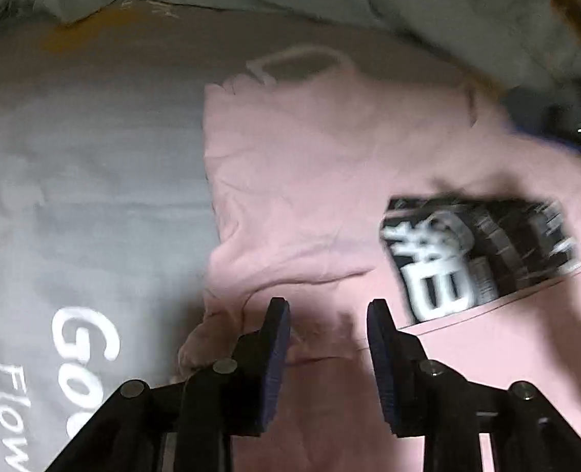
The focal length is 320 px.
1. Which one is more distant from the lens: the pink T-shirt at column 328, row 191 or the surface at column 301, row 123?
the surface at column 301, row 123
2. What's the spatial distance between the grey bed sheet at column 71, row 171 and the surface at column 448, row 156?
30.9 cm
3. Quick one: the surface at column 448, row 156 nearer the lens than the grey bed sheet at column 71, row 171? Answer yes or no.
no
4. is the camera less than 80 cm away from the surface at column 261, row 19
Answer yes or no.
yes
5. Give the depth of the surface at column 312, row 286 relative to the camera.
16.6 cm
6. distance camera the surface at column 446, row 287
18.4 cm
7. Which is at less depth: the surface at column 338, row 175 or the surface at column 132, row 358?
the surface at column 132, row 358
